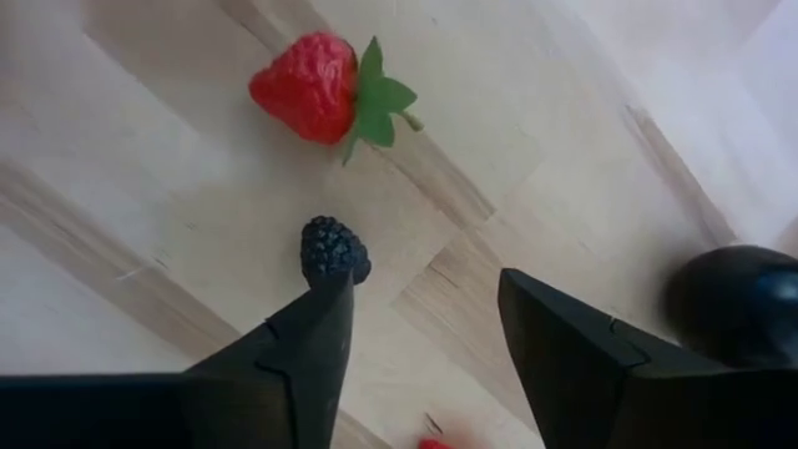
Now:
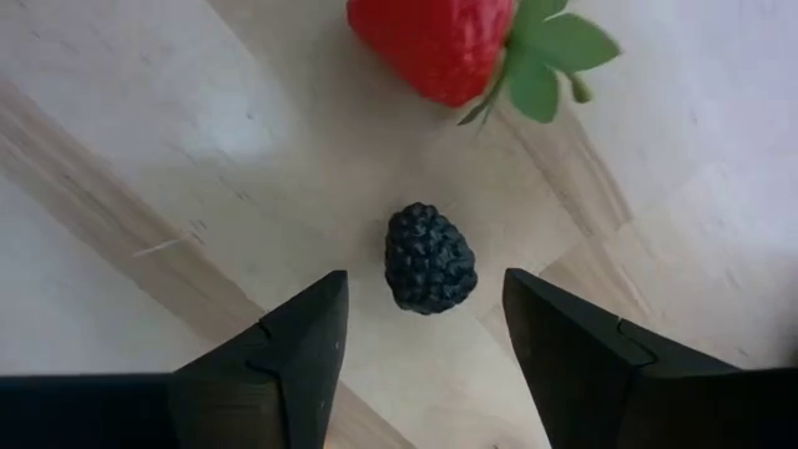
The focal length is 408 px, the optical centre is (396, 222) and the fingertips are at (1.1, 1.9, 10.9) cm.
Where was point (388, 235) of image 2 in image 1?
[302, 242]
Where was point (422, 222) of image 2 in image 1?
[322, 228]
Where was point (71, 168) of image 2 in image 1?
[61, 219]
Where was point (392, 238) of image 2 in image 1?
[304, 243]
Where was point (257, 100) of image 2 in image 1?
[195, 158]
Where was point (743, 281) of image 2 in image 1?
[593, 246]
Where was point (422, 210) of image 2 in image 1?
[322, 220]
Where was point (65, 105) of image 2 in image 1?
[55, 173]
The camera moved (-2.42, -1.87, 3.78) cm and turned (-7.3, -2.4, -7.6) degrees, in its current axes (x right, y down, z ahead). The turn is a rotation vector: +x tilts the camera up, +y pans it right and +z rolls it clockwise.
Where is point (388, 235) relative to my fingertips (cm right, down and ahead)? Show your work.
In image 1: (302, 242)
Lens distortion: small
Corrected for the turn = (302, 242) rotated by (7.3, 2.4, 7.6) degrees = (321, 179)
Disparity in x = 321 - 388 = -67 px
Pixels from centre = 321 - 396 = -75 px
Depth = (focal length * move right - pixels from centre * move ahead) / disparity = (408 * (-2.42) - (-75) * 3.78) / (-67) = (-987.36 - (-283.5)) / (-67) = -703.86 / (-67) = 10.5 cm
Right of the camera = (x - centre x) * depth / focal length = (388 - 396) * 10.5 / 408 = -0.2 cm
Down from the camera = (y - centre y) * depth / focal length = (235 - 222) * 10.5 / 408 = 0.3 cm
From the fingertips = (right, down, depth) - fingertips = (-0.2, 0.3, 10.5) - (1.1, 1.9, 10.9) = (-1.3, -1.6, -0.4) cm
Between the fingers? maybe
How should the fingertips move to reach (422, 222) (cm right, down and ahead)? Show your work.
In image 1: (322, 228)
Lens distortion: small
Corrected for the turn = (322, 228) rotated by (7.3, 2.4, 7.6) degrees = (342, 167)
Disparity in x = 342 - 422 = -80 px
Pixels from centre = 342 - 396 = -54 px
Depth = (focal length * move right - pixels from centre * move ahead) / disparity = (408 * (-2.42) - (-54) * 3.78) / (-80) = (-987.36 - (-204.12)) / (-80) = -783.24 / (-80) = 9.8 cm
Right of the camera = (x - centre x) * depth / focal length = (422 - 396) * 9.8 / 408 = 0.6 cm
Down from the camera = (y - centre y) * depth / focal length = (222 - 222) * 9.8 / 408 = 0.0 cm
From the fingertips = (right, down, depth) - fingertips = (0.6, 0.0, 9.8) - (1.1, 1.9, 10.9) = (-0.5, -1.9, -1.1) cm
Between the fingers? no
